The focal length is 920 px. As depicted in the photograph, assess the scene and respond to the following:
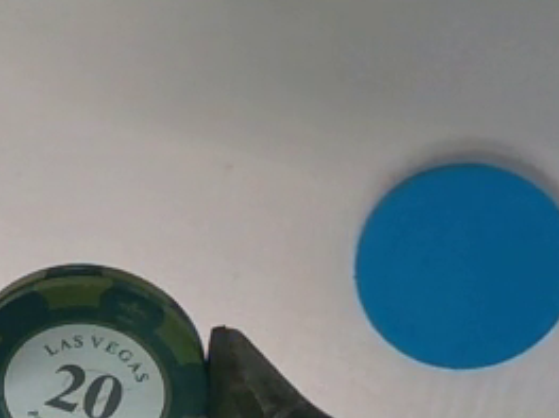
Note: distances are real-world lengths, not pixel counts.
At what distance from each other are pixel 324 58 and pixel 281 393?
12.4cm

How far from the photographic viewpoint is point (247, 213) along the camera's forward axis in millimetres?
230

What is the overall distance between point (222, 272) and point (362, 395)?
0.157 ft

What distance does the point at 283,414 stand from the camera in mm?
104

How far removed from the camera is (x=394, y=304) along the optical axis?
0.231 metres

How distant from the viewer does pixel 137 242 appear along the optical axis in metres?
0.232

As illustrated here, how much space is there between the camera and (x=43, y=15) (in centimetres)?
21.9

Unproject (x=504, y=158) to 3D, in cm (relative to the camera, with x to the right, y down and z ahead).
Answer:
(5.1, -1.2, 22.7)

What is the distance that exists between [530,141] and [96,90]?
0.102 meters

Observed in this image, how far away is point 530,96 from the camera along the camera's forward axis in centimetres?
22.4

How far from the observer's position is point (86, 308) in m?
0.136

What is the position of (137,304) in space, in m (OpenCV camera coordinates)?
(-0.022, 0.014, 0.137)

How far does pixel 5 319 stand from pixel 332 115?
0.111 meters

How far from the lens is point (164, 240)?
9.14 inches

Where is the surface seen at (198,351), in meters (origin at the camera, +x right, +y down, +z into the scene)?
(-0.013, 0.022, 0.140)

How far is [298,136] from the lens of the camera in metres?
0.226

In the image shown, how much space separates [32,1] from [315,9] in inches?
2.66

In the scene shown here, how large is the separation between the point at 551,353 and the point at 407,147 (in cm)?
6.2
